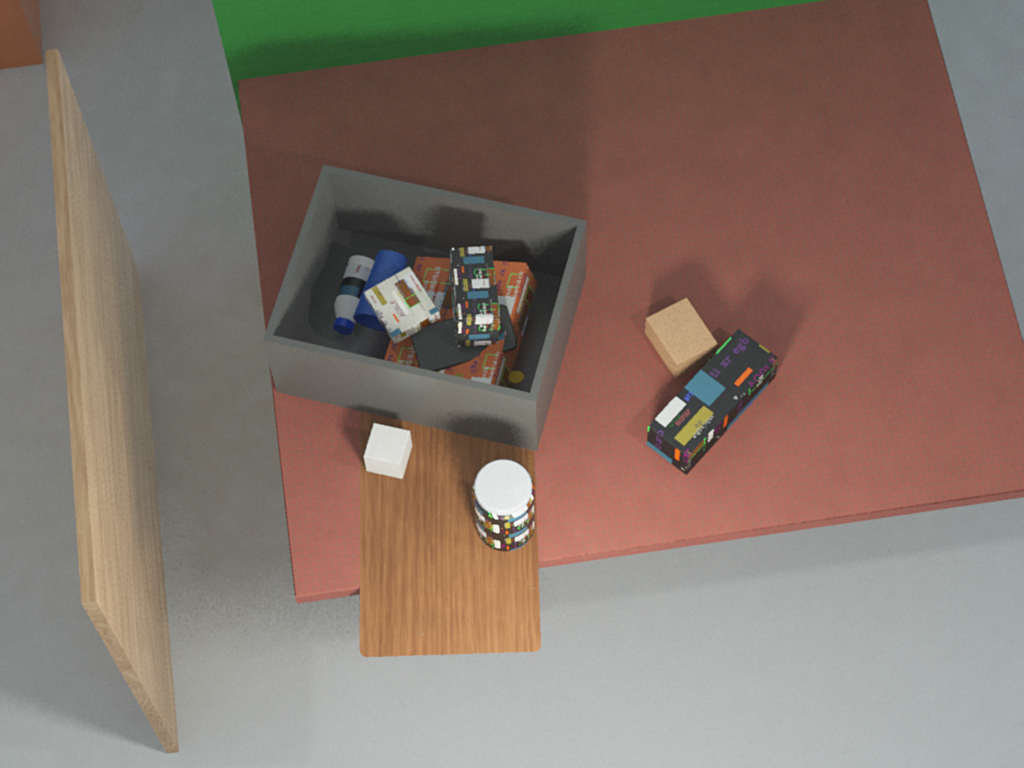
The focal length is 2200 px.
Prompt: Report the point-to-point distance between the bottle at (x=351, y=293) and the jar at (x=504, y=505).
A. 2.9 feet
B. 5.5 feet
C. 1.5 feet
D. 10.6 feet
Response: C

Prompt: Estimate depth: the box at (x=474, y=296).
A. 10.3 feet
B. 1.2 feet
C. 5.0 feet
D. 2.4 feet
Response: A

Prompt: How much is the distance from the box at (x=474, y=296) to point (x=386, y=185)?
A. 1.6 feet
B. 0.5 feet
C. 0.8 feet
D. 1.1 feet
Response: C

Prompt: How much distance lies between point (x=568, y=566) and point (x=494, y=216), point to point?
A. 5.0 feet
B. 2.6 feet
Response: B

